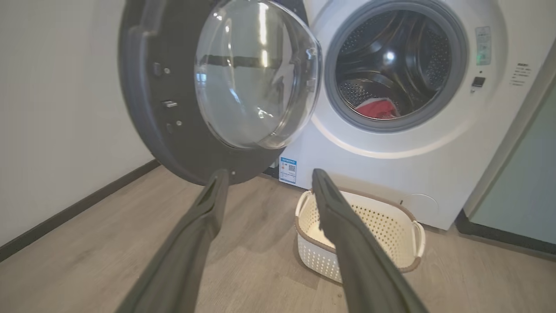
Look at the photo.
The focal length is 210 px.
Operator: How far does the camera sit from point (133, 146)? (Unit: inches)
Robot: It's roughly 38.6 inches from the lens.
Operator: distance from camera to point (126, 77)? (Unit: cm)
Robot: It's 27.6 centimetres away.
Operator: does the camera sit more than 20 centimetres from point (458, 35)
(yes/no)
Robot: yes
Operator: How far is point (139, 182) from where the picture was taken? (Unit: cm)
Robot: Looks like 101.2 centimetres.
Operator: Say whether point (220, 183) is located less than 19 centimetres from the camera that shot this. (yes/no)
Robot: yes
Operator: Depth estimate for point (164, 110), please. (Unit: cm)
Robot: I'd say 30.3 centimetres.
